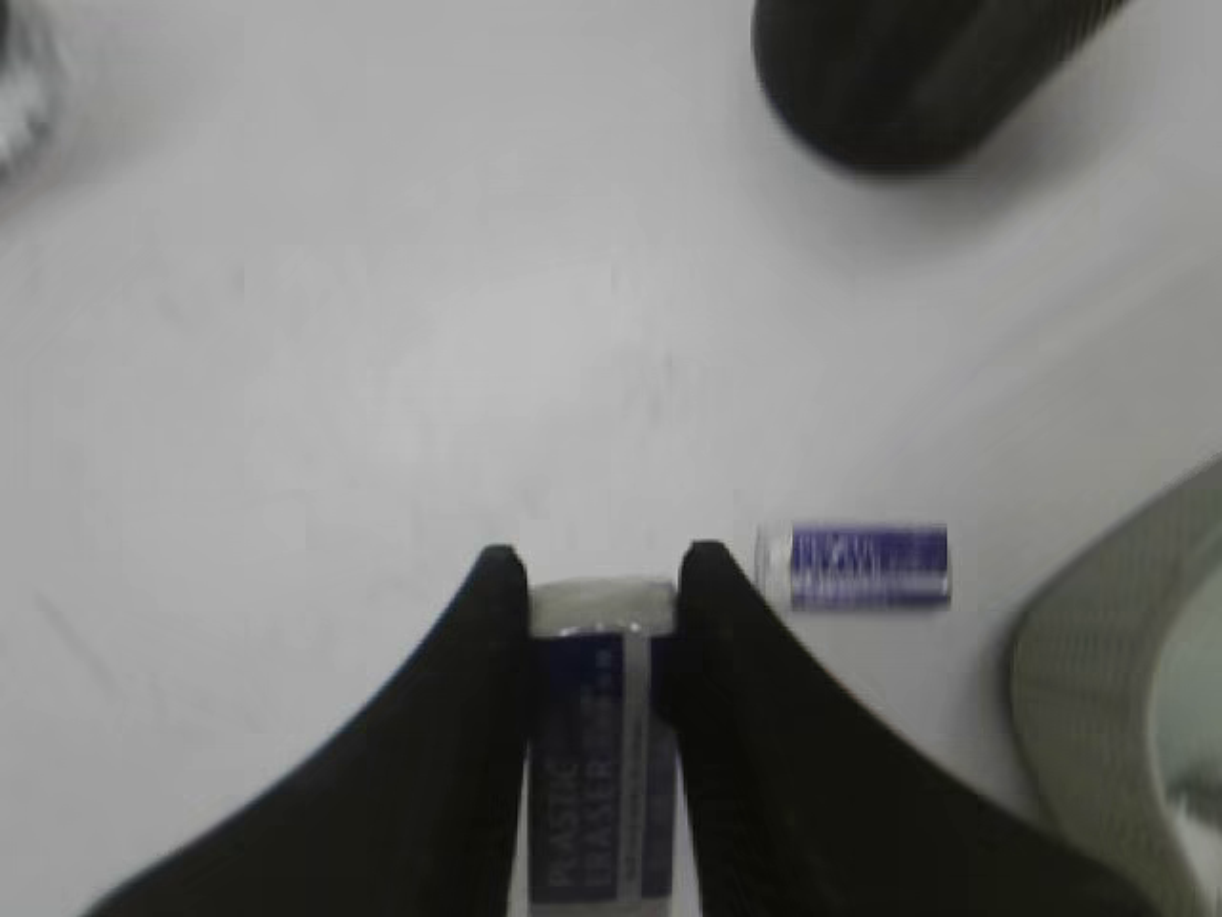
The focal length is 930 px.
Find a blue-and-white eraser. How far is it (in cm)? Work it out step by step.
Pixel: (808, 564)
Edge pixels: (757, 566), (949, 566)
Size in the image = 949 - 757 = 192 px
True size ≈ 4.9 cm
Distance = focal length × true size / size in the image = 930 × 4.9 / 192 = 23.7 cm
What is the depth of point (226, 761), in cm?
24.8
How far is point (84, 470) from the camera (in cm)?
25.3
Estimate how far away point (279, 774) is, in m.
0.247
